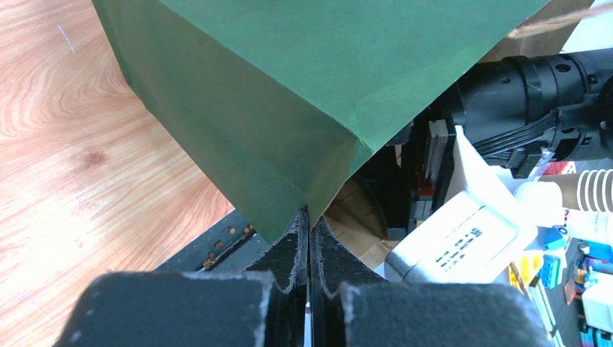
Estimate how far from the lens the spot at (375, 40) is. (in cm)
I'd say 12.2 cm.
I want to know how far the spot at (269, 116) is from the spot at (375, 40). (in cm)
I get 5.2 cm.
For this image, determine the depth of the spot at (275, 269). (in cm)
Somewhere near 7.7 cm.
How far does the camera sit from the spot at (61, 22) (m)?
It's roughly 0.262 m from the lens.
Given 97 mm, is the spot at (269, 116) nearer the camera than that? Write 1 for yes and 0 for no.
0
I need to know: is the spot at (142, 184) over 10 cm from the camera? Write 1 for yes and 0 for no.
1
